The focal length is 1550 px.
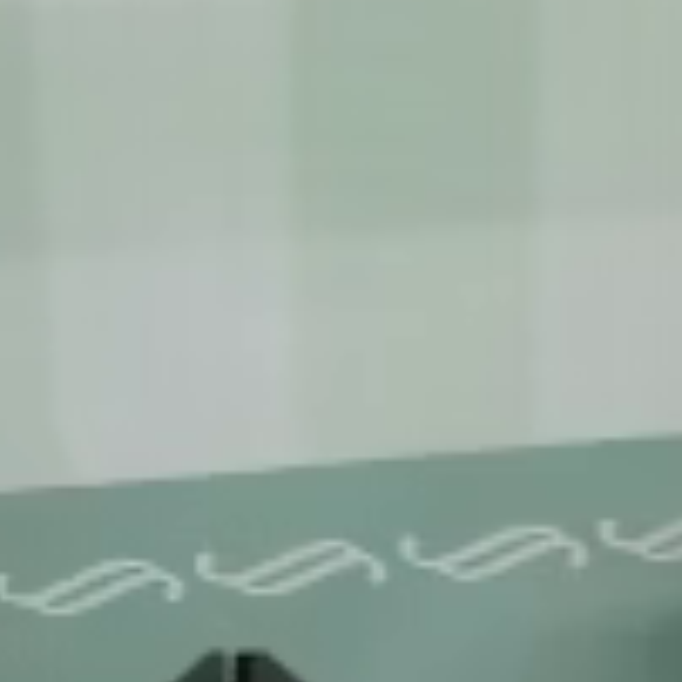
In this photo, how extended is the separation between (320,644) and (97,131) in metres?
0.103

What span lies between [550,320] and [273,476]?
0.056m

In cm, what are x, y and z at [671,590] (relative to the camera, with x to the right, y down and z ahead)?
(6.2, 4.7, 29.4)

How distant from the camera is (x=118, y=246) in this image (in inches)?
10.26

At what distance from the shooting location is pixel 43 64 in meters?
0.251

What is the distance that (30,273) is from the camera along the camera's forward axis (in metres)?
0.259

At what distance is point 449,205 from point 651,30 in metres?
0.044

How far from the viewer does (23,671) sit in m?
0.280

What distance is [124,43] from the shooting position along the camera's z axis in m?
0.252

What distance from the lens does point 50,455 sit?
268 mm

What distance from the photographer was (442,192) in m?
0.269

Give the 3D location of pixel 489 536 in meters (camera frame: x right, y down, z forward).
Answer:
(0.027, 0.036, 0.286)

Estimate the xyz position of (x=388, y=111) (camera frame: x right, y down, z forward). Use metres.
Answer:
(0.008, -0.039, 0.264)

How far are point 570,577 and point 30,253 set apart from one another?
0.381 feet

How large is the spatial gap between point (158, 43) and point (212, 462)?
73 millimetres

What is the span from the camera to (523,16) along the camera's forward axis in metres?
0.264

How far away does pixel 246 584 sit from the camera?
0.281 m

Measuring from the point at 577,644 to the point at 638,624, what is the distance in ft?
0.039
